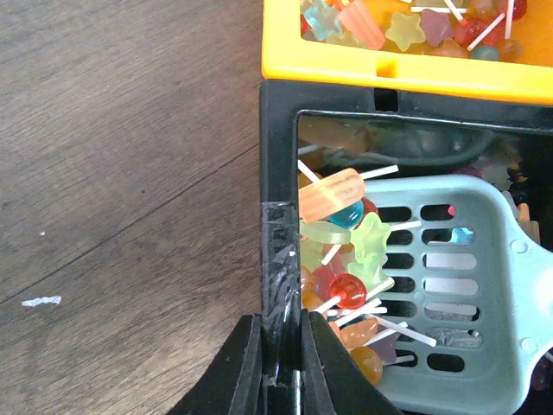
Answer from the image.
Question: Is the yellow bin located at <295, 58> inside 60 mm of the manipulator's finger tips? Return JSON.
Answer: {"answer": false}

